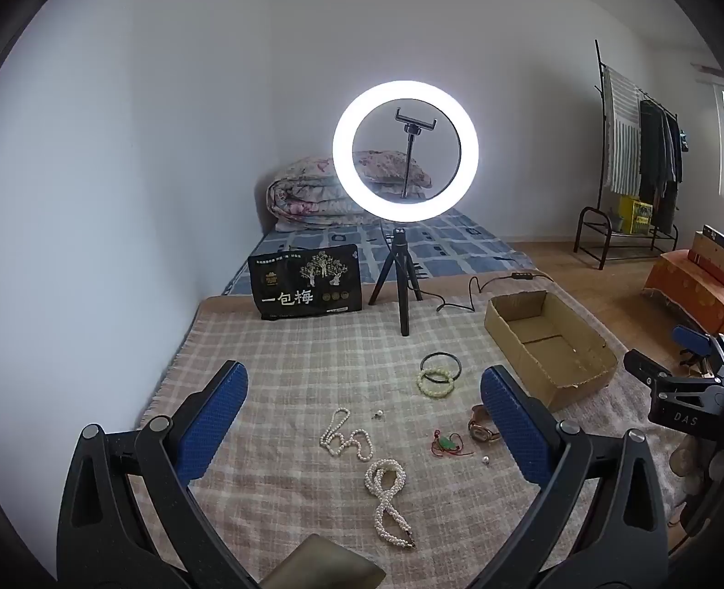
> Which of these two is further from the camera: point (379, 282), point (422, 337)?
point (379, 282)
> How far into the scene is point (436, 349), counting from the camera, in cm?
around 50.5 centimetres
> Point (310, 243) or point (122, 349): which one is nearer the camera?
point (122, 349)
